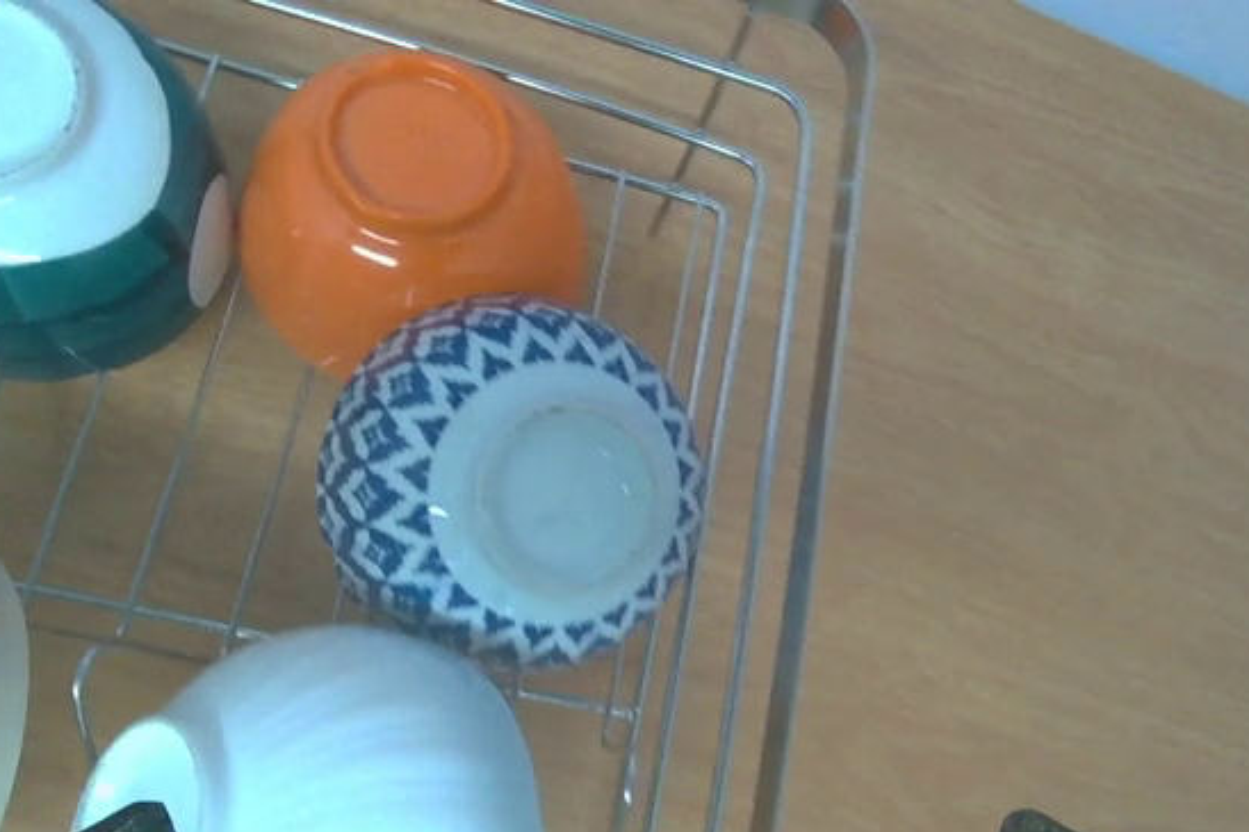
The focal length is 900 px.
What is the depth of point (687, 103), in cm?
37.2
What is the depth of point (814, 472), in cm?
35.0
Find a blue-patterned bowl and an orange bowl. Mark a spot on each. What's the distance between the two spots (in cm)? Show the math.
Blue-patterned bowl: pixel (509, 491), depth ≈ 22.9 cm
Orange bowl: pixel (409, 192), depth ≈ 25.9 cm
Offset in the image plane ≈ 9.4 cm
Depth offset = 25.9 − 22.9 = 3.0 cm
Total distance = √(offset in the image plane² + depth offset²) = √(9.4² + 3.0²) = 9.9 cm
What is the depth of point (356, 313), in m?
0.269
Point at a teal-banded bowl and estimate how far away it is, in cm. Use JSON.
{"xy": [49, 204], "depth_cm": 23.3}
